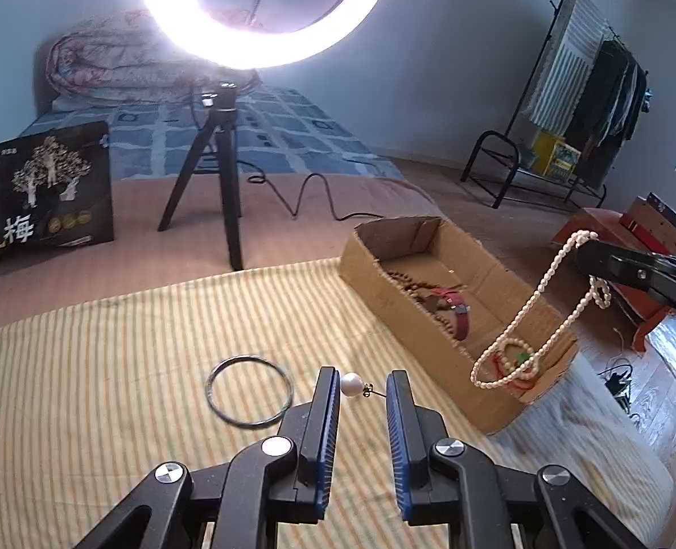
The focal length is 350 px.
which is deeper the black tripod at pixel (x=222, y=170) or the clothes rack at pixel (x=580, y=101)
clothes rack
Can you tell how far the pearl earring at pixel (x=351, y=383) is from the camera (centimeters)? Leave out the unit.
12.0
Looking at this photo, is point (x=430, y=265) or the cardboard box at pixel (x=483, y=398) farther from where the picture was taken?
point (x=430, y=265)
Quick one: depth of the striped cloth at pixel (x=74, y=388) (centimeters)? Leave out the unit.
21.4
